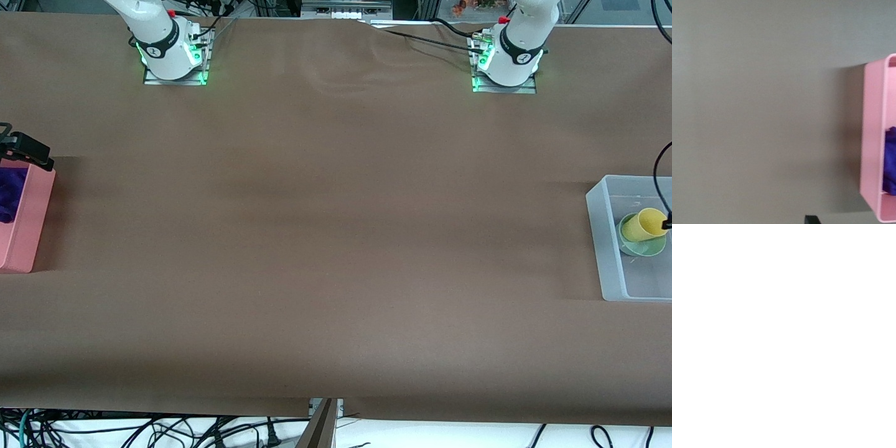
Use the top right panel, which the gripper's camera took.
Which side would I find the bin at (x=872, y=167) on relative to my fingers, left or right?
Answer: right
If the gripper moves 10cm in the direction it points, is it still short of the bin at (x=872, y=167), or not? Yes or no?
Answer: yes
